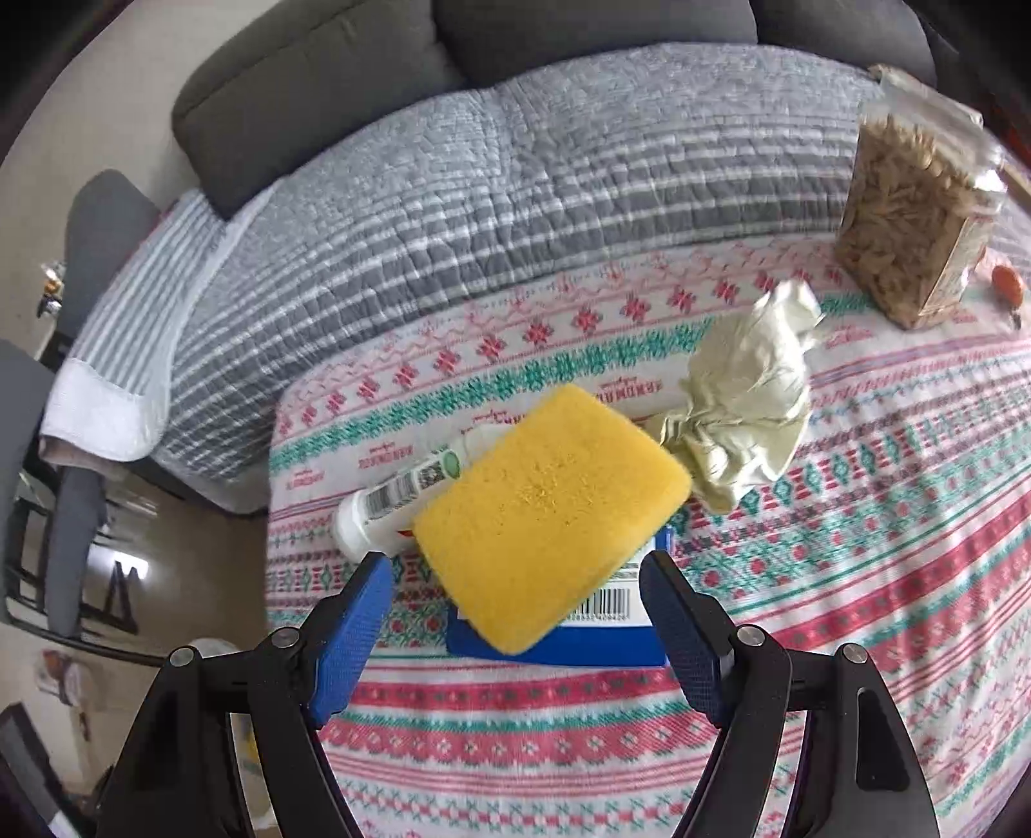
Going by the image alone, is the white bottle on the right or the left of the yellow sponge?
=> left
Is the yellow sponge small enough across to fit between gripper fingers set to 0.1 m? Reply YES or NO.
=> YES
